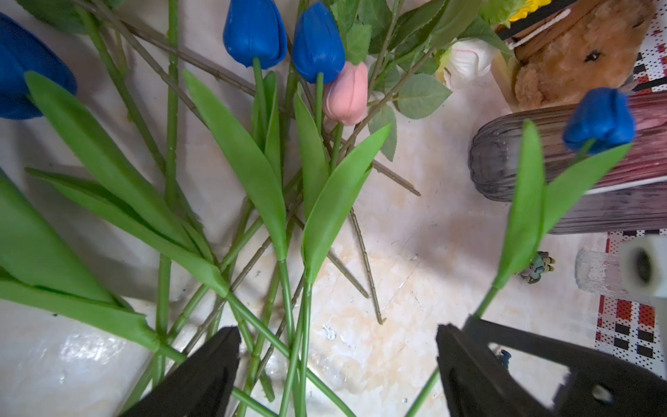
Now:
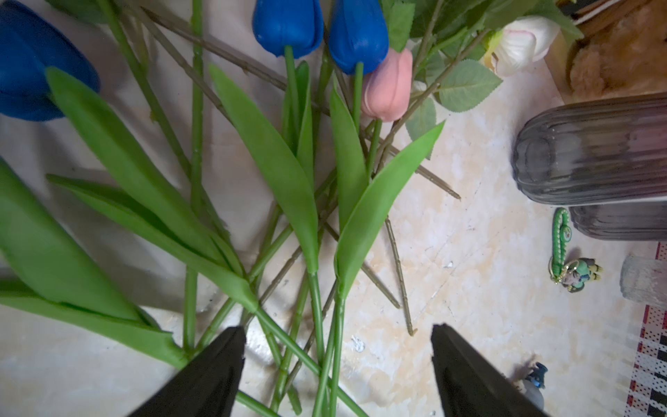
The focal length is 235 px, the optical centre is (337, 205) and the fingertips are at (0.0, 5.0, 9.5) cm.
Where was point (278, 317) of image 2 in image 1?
[251, 307]
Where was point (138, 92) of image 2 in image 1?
[115, 96]
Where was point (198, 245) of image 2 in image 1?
[170, 233]
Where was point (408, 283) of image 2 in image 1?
[376, 274]
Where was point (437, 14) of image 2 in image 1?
[391, 34]
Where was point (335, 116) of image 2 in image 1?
[298, 118]
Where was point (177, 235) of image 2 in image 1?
[150, 223]
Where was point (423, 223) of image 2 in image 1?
[389, 219]
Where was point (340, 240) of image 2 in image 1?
[306, 227]
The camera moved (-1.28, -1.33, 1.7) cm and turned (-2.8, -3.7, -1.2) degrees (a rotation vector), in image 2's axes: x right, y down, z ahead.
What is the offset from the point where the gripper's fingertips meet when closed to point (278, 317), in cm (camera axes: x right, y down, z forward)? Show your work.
In image 1: (251, 307)
Lens distortion: small
Without the rotation = (251, 307) rotated by (2.8, 3.7, 1.2) degrees = (267, 290)
Disparity in y = 290 - 317 = -27 px
Pixels from centre = 290 - 205 = 85 px
Depth = (focal length * move down - pixels from centre * move ahead) / disparity = (235 * (-1.33) - 85 * 1.7) / (-27) = (-312.55 - 144.5) / (-27) = -457.05 / (-27) = 16.9 cm
Right of the camera ≈ -4.2 cm
Down from the camera ≈ 7.6 cm
Offset = (right, down, depth) - fingertips = (-4.2, 7.6, 16.9) - (0.0, 5.0, 9.5) = (-4.2, 2.6, 7.4) cm
Between the fingers? no
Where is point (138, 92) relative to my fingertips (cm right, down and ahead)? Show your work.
In image 1: (115, 96)
Lens distortion: small
Without the rotation = (115, 96) rotated by (2.8, 3.7, 1.2) degrees = (140, 84)
Disparity in y = 84 - 92 = -8 px, too small to triangulate
Depth by eye ≈ 12.8 cm
Right of the camera ≈ -10.9 cm
Down from the camera ≈ -5.8 cm
Offset = (right, down, depth) - fingertips = (-10.9, -5.8, 12.8) - (0.0, 5.0, 9.5) = (-10.9, -10.8, 3.3) cm
Between the fingers? no
